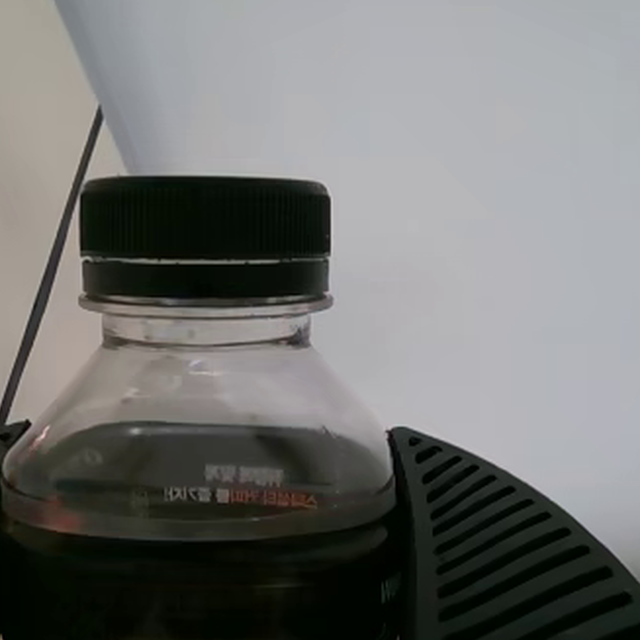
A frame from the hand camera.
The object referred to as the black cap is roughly 0.04 metres long.
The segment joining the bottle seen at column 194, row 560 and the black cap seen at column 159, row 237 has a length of 0.04 metres.
